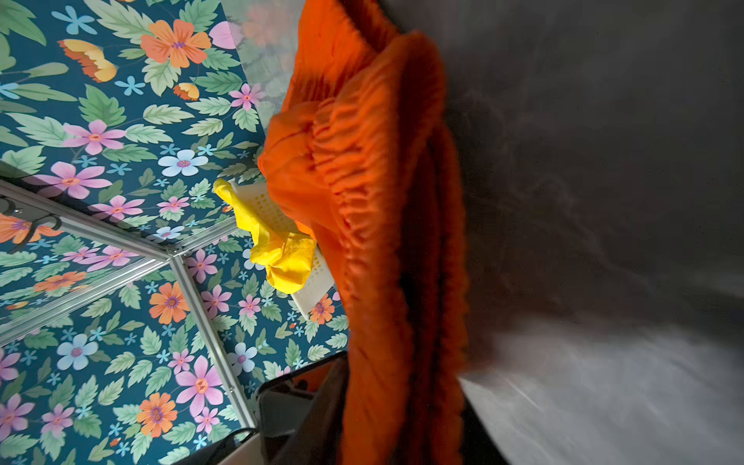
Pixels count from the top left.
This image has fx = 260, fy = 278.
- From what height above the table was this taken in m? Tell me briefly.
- The camera is at 0.061 metres.
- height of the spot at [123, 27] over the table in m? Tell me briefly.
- It's 0.114 metres up.
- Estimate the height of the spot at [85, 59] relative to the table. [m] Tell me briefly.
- It's 0.173 metres up.
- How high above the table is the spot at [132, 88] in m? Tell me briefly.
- Its height is 0.154 metres.
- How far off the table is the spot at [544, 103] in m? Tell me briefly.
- It's 0.000 metres up.
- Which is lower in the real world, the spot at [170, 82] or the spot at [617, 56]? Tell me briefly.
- It's the spot at [617, 56].
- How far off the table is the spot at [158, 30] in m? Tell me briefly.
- Its height is 0.081 metres.
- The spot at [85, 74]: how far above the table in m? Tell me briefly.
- Its height is 0.186 metres.
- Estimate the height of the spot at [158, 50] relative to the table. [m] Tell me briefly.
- Its height is 0.094 metres.
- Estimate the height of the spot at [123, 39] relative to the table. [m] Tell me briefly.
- Its height is 0.122 metres.
